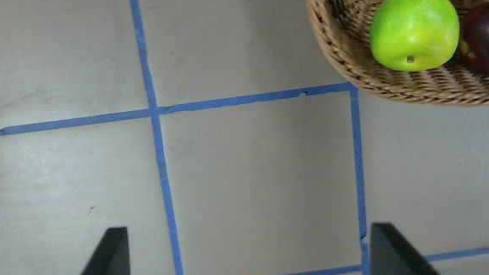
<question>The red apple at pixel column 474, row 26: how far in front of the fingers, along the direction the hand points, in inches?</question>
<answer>about 10.5 in</answer>
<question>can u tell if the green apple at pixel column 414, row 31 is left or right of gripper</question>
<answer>right</answer>
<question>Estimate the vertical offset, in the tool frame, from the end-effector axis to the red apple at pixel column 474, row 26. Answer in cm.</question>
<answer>up by 9.6 cm</answer>
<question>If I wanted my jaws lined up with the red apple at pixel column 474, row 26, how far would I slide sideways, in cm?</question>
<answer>right by 25.7 cm</answer>
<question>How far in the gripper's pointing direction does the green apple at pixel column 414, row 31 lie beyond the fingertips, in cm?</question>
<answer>about 22.0 cm</answer>
